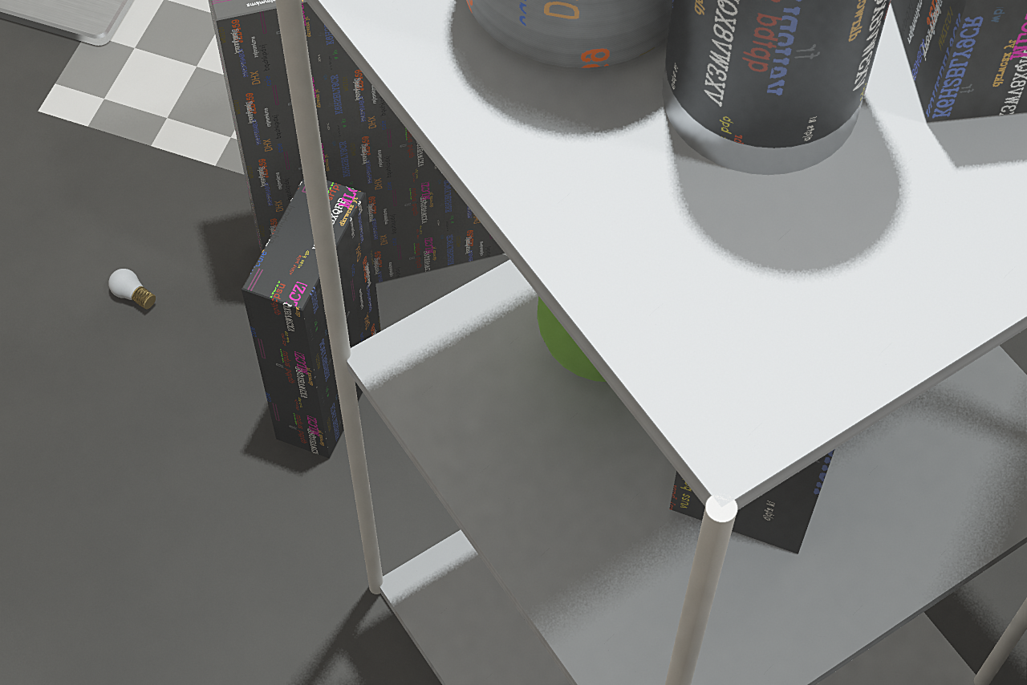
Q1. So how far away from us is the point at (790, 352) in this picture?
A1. The point at (790, 352) has a depth from the camera of 56.8 centimeters.

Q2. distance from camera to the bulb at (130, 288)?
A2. The z-distance from the camera to the bulb at (130, 288) is 124.6 centimeters.

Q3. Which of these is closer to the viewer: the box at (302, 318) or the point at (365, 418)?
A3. Comparing how far the box at (302, 318) and the point at (365, 418) are from the camera, the nearer is the box at (302, 318).

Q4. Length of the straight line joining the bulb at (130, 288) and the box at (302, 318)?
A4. Taking depth into account, the bulb at (130, 288) and the box at (302, 318) are 24.6 centimeters apart.

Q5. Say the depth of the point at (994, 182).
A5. The point at (994, 182) appears at a camera distance of 60.2 centimeters.

